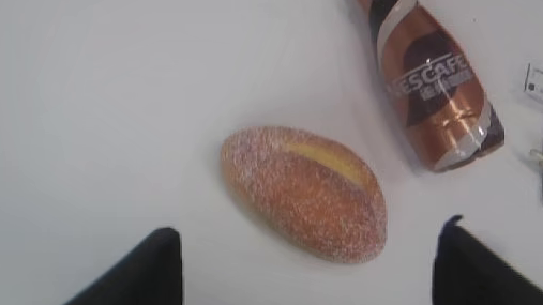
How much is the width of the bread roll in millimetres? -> approximately 61 millimeters
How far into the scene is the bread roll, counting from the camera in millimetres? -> approximately 281 millimeters
